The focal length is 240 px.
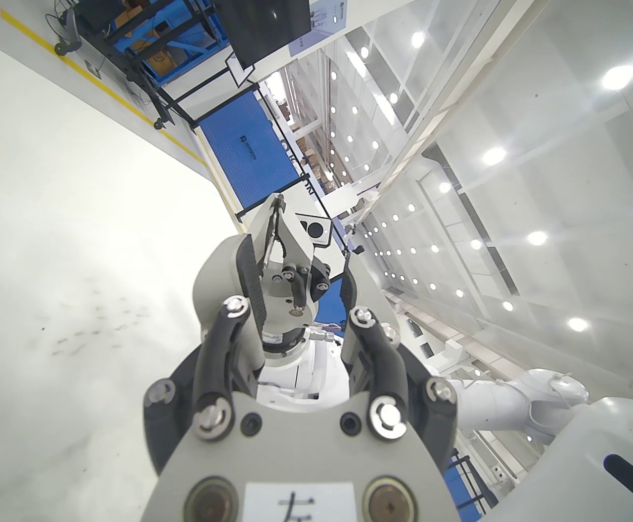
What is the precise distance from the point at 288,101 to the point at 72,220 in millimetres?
8190

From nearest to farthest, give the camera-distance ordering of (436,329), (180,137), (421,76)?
(180,137)
(421,76)
(436,329)

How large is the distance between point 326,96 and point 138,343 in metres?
8.067

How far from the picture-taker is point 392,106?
491.1cm

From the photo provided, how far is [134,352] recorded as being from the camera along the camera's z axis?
9.14 inches

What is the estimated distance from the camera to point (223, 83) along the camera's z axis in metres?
2.840

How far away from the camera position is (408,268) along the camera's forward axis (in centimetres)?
753.4

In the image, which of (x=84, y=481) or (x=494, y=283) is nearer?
(x=84, y=481)

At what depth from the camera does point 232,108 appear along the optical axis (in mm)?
3186

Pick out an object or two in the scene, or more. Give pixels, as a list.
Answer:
- key (272,232)

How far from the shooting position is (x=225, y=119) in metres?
3.209

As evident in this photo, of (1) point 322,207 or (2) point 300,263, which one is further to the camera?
(1) point 322,207

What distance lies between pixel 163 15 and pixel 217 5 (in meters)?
0.498

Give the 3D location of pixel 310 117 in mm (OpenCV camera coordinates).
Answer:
(86, -4336, 6986)

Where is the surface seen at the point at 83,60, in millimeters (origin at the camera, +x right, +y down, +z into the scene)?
(-1567, -1415, 1462)

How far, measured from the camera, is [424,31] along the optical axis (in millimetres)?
3342

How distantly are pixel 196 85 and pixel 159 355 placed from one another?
134.97 inches

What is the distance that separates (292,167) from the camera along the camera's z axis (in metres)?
3.252
